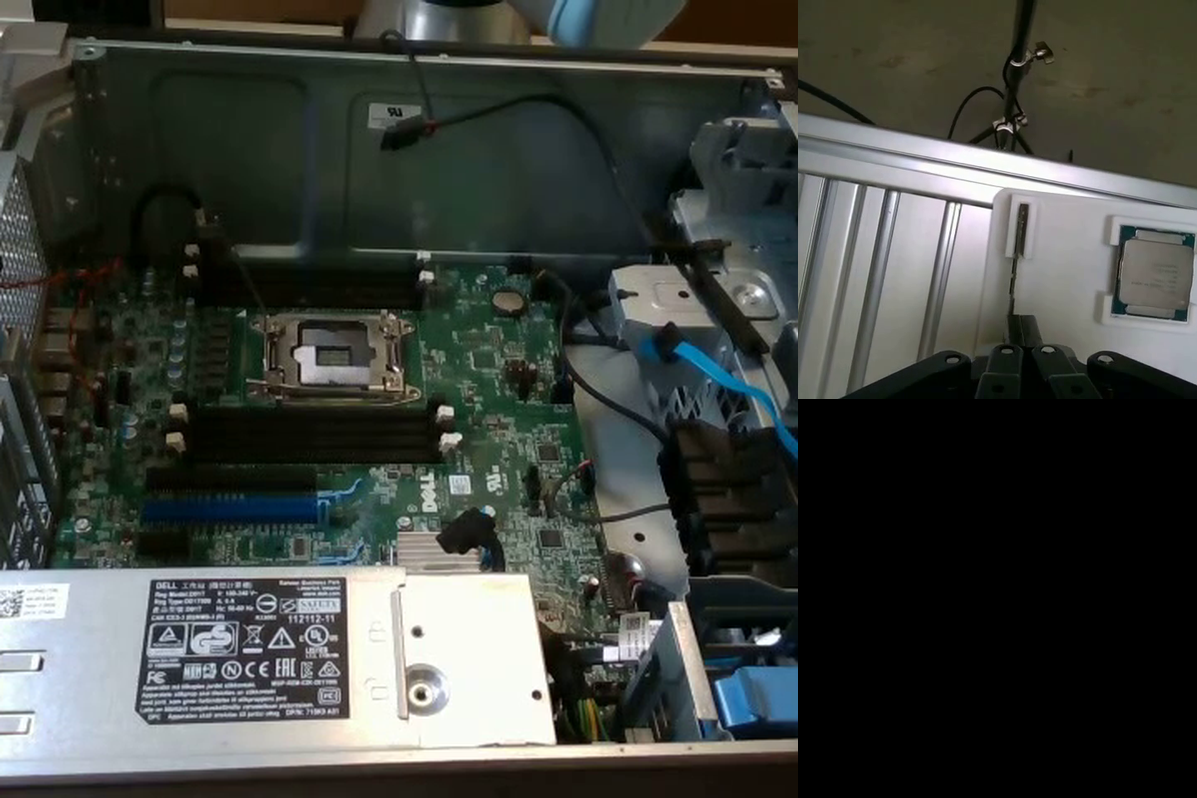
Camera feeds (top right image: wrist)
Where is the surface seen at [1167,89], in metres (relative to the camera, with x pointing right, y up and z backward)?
(0.594, 0.384, -1.138)

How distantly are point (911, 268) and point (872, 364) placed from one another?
6.6 cm

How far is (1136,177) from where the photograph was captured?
0.707 ft

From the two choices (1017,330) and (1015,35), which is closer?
(1017,330)

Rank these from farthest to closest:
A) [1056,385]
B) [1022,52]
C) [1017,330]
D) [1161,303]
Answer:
[1022,52]
[1161,303]
[1017,330]
[1056,385]

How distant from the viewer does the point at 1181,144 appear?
1.12 meters

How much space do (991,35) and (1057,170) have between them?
106.6 cm

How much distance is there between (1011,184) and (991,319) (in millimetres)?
86

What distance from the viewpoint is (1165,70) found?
1144 mm

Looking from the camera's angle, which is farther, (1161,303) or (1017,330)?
(1161,303)

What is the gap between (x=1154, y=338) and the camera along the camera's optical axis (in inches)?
7.88

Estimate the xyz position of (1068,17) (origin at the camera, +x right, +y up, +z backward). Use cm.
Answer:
(24.9, 63.7, -114.5)

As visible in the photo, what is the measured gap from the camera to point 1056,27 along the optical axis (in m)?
1.14

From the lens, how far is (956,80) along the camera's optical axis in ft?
3.64

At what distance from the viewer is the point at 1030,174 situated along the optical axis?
0.21m

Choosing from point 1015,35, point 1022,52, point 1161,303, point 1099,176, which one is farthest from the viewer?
point 1022,52

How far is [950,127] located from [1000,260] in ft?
3.09

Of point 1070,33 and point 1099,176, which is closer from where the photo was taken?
point 1099,176

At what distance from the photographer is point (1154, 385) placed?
0.287 ft

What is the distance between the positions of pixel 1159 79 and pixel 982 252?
1.19m

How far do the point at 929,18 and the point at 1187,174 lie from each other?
1.03 m

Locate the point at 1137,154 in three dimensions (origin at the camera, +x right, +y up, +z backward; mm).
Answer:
(474, 150, -1106)

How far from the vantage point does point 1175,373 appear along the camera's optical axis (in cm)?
19.9
